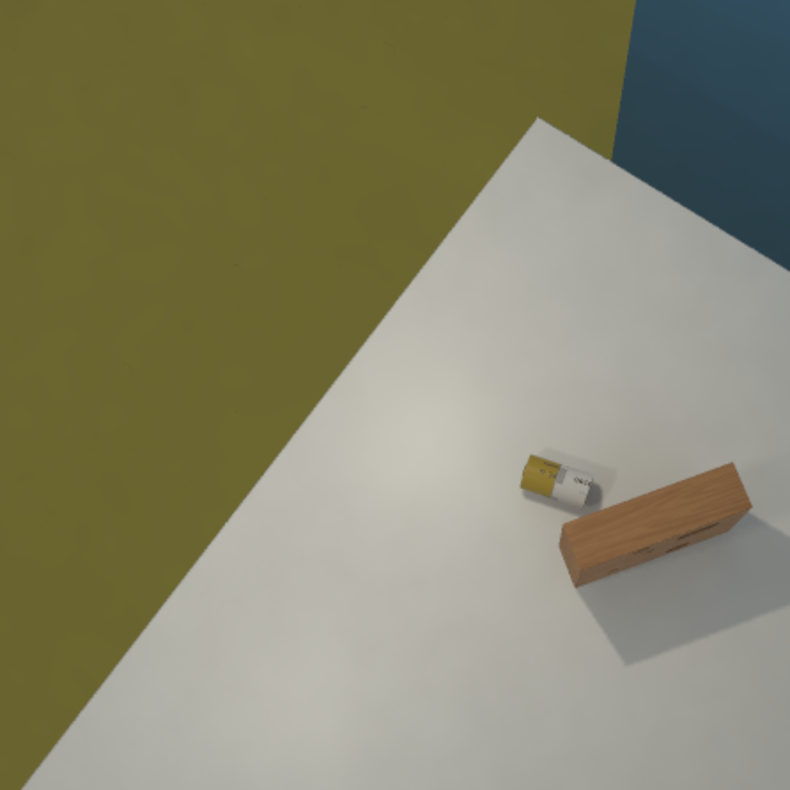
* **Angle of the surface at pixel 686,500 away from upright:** 90°
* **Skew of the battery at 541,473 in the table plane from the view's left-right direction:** 20°
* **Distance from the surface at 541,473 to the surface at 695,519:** 6.3 inches
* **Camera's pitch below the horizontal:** 72°
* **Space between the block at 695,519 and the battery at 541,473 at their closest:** 0.9 inches
